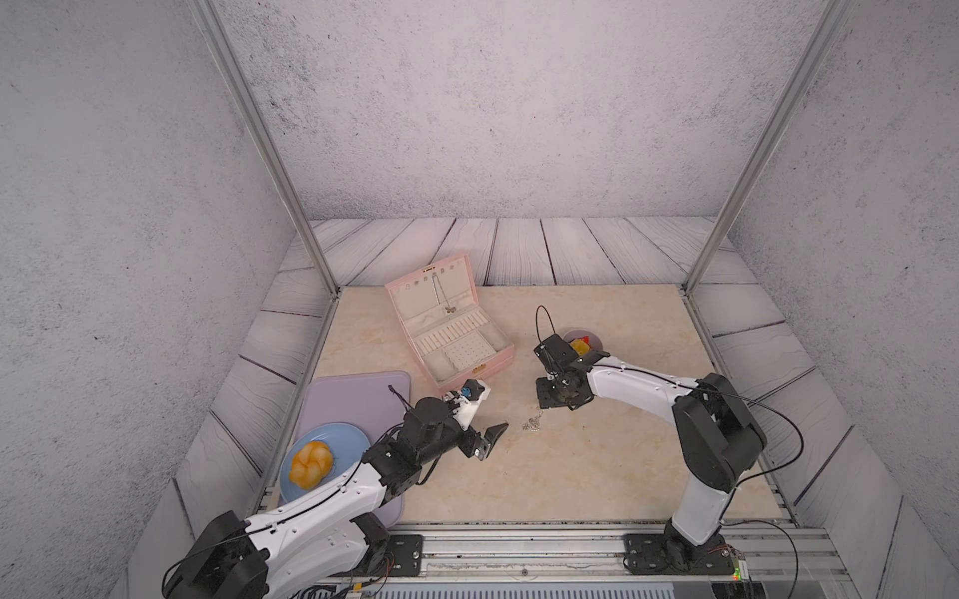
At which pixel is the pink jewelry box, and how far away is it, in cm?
(451, 340), 101.8 cm
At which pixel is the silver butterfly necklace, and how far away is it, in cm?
(435, 277), 97.8 cm
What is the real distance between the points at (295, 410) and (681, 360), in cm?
107.2
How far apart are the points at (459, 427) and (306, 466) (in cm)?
39.1
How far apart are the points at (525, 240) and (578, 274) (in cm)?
22.7
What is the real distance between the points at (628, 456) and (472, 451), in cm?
39.9
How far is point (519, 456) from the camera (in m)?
0.882
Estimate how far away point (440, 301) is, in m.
1.023
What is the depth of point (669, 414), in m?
0.523
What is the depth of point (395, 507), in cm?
80.4
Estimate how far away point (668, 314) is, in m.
1.165
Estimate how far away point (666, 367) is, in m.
1.043
